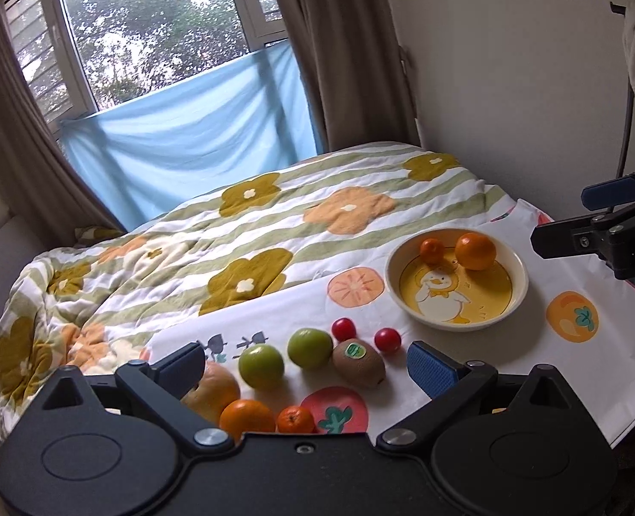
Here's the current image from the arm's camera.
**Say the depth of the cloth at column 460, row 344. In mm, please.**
348 mm

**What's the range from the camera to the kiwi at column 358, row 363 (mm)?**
326 mm

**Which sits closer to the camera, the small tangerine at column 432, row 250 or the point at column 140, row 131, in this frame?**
the small tangerine at column 432, row 250

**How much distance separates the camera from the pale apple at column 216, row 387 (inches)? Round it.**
12 in

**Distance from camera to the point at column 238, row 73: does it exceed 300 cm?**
no

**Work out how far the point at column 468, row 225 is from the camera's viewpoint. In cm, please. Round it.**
81 cm

